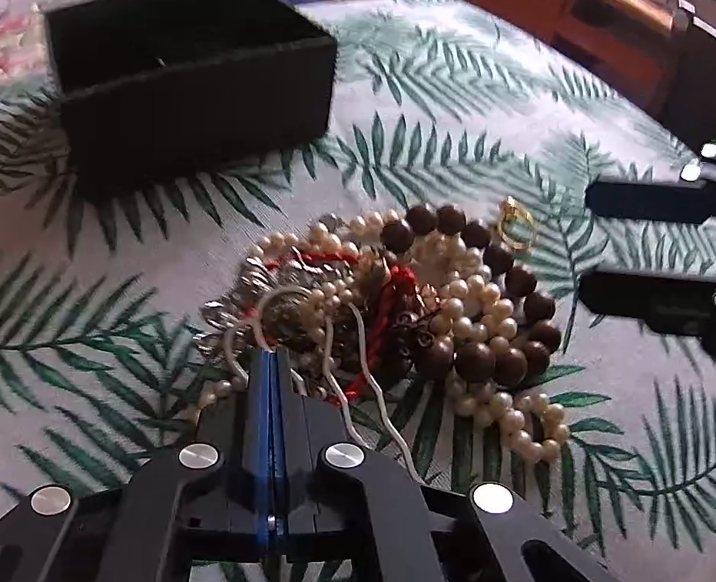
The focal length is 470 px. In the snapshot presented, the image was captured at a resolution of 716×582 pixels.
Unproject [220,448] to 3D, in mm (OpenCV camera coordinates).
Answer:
(-26, 31, 86)

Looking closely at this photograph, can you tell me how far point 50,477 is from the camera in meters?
0.116

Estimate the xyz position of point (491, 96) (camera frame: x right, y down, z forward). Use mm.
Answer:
(97, -131, 301)

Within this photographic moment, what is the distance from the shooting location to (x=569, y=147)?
278 mm

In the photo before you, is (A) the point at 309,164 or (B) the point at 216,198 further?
(A) the point at 309,164

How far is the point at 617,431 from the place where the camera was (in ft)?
0.536

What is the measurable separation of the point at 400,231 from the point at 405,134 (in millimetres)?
95

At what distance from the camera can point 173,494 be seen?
0.069 meters

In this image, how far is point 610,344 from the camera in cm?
18.8

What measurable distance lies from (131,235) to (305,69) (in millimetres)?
107

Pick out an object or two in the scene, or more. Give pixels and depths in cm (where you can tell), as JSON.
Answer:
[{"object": "small gold ring", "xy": [515, 226]}, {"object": "black box", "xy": [192, 81], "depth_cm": 16.7}]

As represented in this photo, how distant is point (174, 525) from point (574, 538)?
0.446 feet

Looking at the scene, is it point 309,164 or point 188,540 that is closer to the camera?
point 188,540

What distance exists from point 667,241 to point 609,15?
3.637 feet

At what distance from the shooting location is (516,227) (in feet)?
0.724

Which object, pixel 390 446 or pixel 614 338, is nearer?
pixel 390 446

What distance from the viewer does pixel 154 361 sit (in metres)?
0.149

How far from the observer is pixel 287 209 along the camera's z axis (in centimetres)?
20.2
